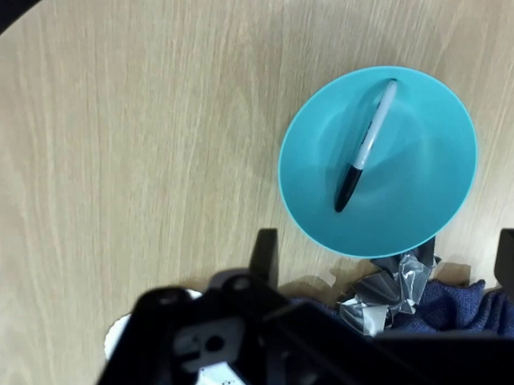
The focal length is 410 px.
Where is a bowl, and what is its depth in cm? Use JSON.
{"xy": [428, 180], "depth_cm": 39.4}
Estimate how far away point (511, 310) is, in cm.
45.1
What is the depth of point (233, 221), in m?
0.41
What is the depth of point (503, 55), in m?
0.38
